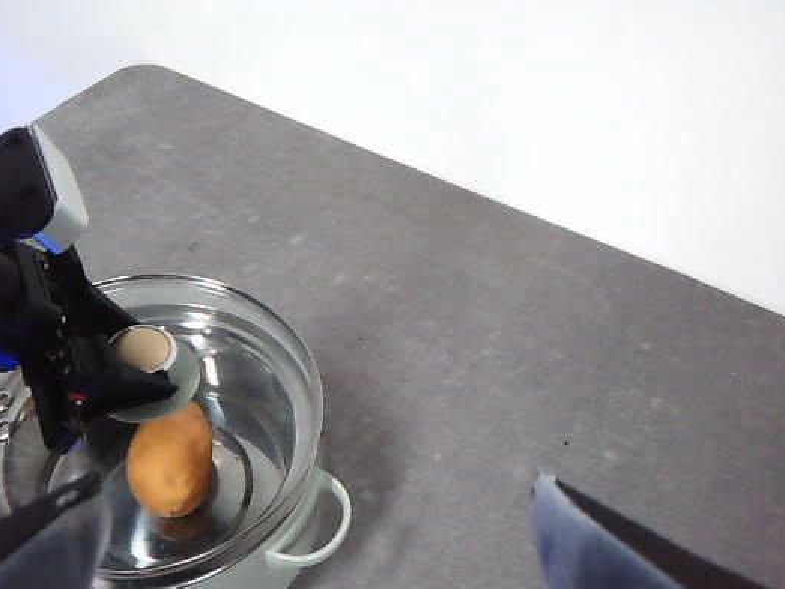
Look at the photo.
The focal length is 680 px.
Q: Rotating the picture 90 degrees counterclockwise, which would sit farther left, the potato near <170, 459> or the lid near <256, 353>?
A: the lid
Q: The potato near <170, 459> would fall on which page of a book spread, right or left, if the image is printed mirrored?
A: right
